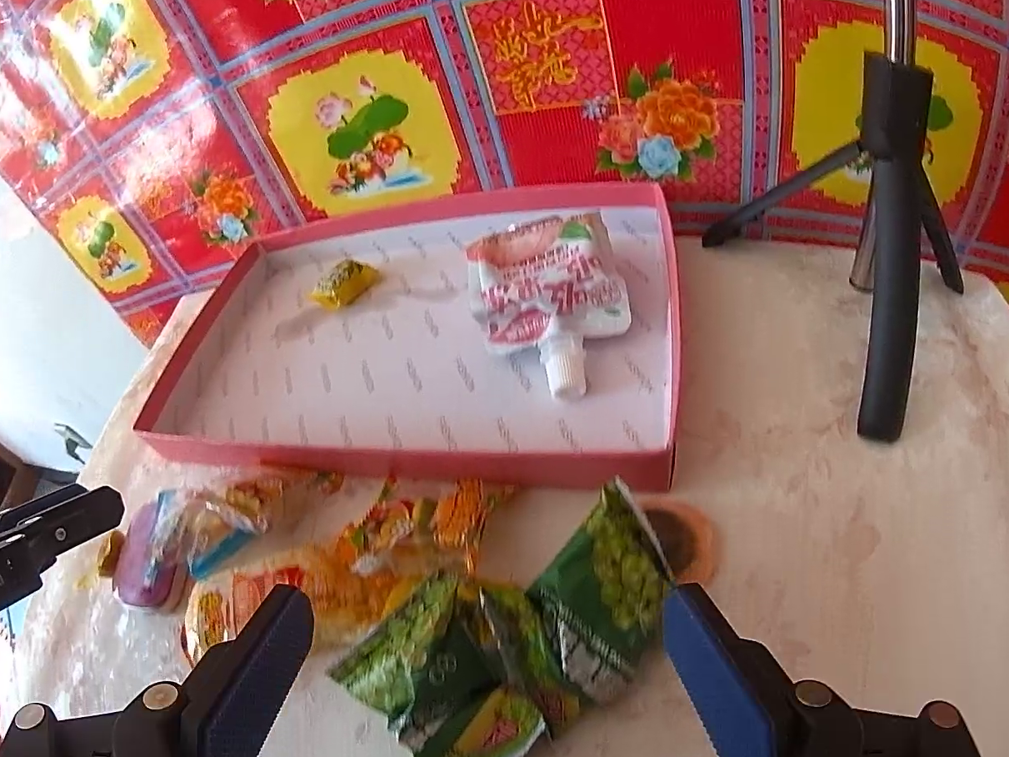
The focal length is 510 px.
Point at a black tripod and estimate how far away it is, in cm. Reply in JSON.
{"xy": [894, 250], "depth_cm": 14.2}
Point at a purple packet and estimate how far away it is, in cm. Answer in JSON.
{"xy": [152, 567], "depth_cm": 19.8}
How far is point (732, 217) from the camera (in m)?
0.230
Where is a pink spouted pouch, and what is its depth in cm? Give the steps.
Position in the image: (548, 292)
Opposite edges: (484, 331), (624, 285)
Size in pixels = √((624 - 484)² + (331 - 285)²) = 147 px
Actual size ≈ 6.6 cm
Distance = focal length × actual size / size in pixels = 510 × 6.6 / 147 = 22.9 cm
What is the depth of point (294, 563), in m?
0.181
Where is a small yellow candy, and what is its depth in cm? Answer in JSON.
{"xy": [344, 283], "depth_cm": 28.2}
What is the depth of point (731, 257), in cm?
24.5
